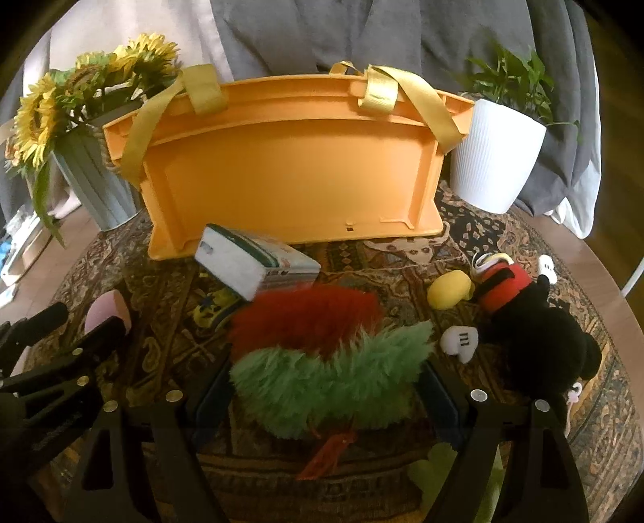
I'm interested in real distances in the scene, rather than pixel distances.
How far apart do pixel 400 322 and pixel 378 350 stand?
3.61 inches

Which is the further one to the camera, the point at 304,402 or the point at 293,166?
the point at 293,166

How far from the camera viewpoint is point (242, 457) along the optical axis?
10.0cm

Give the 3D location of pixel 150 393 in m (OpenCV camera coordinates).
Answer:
(-0.114, 0.076, 0.117)

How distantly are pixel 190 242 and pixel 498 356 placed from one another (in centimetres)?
26.8

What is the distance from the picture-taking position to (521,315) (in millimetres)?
121

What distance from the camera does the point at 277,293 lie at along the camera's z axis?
108 mm

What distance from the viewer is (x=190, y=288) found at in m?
0.182

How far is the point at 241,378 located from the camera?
80 mm

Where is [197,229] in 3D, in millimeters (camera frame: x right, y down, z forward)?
(-112, -41, 193)

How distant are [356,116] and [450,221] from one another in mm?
178

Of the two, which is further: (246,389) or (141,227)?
(141,227)

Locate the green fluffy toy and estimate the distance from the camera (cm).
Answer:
(326, 382), 7.7 cm

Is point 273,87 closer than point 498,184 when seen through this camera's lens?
Yes

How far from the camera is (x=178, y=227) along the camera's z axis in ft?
0.596

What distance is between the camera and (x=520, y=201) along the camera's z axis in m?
0.320

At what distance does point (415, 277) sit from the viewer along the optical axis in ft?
0.644
